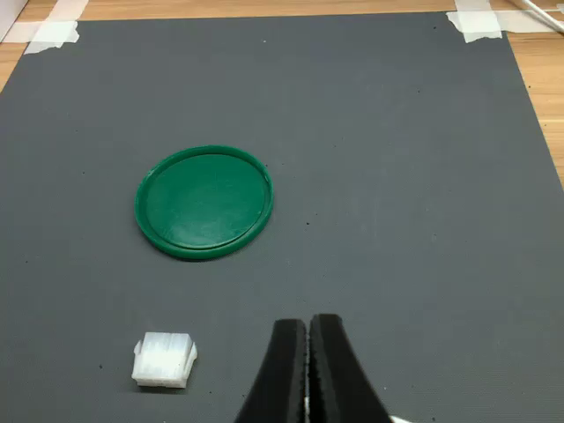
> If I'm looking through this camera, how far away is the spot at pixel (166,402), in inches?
10.2 in
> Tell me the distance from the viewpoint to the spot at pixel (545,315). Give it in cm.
27.5 cm
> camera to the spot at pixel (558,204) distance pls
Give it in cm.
31.7 cm
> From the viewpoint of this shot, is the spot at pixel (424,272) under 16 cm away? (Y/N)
N
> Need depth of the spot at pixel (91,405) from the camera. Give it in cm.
26.1 cm
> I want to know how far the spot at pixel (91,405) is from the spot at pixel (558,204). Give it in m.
0.278 m
